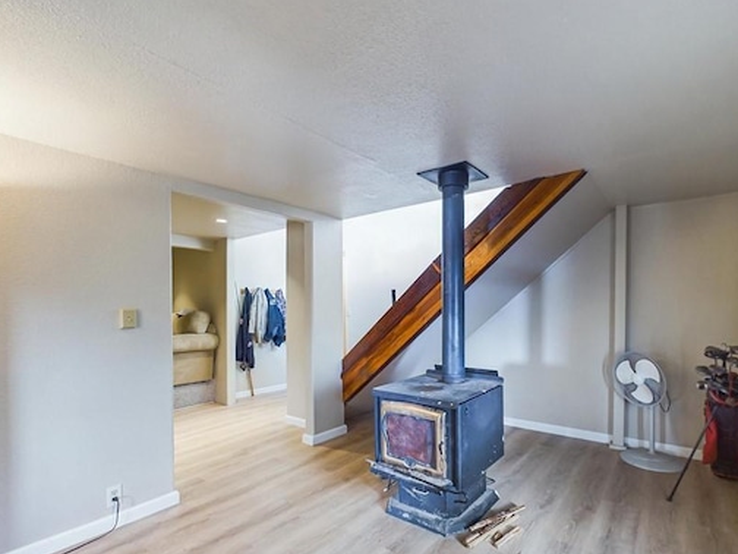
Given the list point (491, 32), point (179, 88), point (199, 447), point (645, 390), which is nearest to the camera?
point (491, 32)

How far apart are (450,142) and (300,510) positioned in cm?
234

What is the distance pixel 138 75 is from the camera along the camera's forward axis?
5.10ft

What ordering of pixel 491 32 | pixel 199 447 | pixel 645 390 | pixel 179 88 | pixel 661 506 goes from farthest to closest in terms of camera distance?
pixel 199 447
pixel 645 390
pixel 661 506
pixel 179 88
pixel 491 32

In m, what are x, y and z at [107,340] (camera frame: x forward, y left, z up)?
(2.39, 1.48, -0.38)

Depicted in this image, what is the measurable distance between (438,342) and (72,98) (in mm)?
3057

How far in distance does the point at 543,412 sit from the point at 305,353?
2407 mm

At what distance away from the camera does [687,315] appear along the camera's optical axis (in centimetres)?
303

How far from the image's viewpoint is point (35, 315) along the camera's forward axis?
7.14ft

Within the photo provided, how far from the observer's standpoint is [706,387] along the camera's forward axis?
2.37m

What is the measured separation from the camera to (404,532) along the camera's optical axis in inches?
83.9

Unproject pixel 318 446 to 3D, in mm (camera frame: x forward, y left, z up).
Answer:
(3520, 440, -1531)

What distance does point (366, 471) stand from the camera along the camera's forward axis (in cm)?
295

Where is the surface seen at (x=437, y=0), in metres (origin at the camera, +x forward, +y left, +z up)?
(1.12, -0.20, 0.76)

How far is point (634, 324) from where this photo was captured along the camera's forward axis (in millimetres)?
3267

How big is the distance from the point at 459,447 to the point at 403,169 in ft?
5.55

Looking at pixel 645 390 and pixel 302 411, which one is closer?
pixel 645 390

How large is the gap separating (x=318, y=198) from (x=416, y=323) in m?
1.30

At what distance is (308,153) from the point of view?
228 cm

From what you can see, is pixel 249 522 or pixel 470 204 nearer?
pixel 249 522

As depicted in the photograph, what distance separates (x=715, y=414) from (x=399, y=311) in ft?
8.11

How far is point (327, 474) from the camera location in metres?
2.91

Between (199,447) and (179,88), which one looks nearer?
(179,88)
